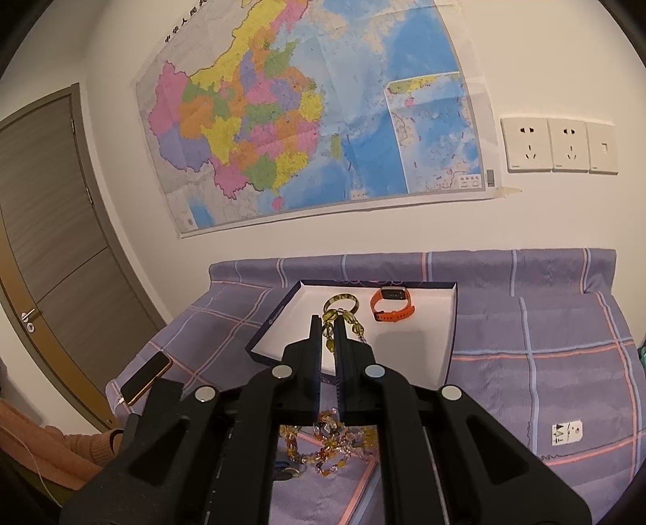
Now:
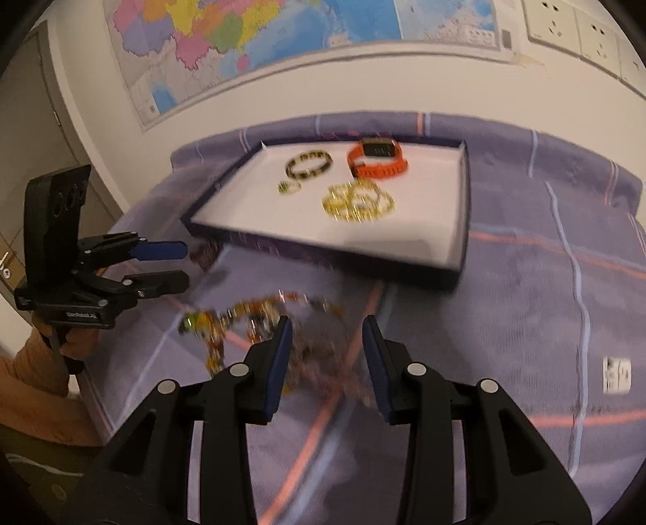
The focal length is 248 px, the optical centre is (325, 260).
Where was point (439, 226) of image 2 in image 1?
[434, 356]
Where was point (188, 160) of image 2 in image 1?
[226, 276]
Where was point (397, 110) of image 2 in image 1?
[405, 251]
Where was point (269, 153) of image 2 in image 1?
[306, 289]
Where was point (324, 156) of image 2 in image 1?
[352, 298]
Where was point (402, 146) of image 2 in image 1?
[410, 291]
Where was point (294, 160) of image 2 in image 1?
[328, 301]
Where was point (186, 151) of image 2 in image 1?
[224, 267]
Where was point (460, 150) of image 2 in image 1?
[454, 289]
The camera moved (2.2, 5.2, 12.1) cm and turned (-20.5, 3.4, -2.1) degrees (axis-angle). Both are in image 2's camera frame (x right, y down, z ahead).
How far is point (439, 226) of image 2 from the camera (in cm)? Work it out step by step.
Match in image 1: (434, 356)
Lens distortion: too large to triangulate
Estimated depth ~ 19.9 cm
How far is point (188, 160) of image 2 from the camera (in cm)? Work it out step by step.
Match in image 1: (226, 276)
Lens distortion: too large to triangulate
Estimated depth ~ 54.3 cm
